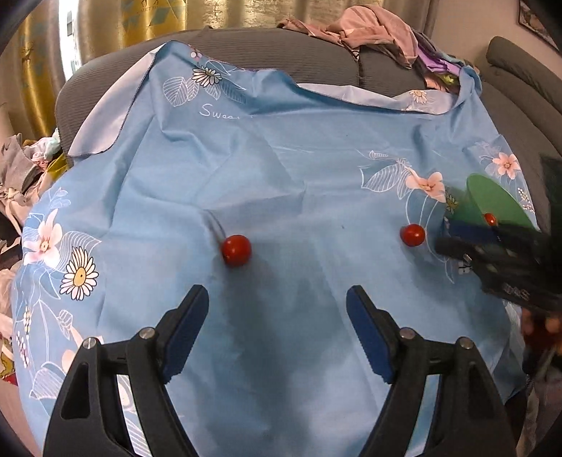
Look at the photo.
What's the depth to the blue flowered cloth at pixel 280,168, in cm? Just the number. 26.5
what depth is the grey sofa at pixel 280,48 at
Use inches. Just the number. 14.5
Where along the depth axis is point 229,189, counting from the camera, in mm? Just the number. 226
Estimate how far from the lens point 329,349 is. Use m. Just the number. 0.162
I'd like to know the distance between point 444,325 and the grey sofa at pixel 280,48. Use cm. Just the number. 56.6
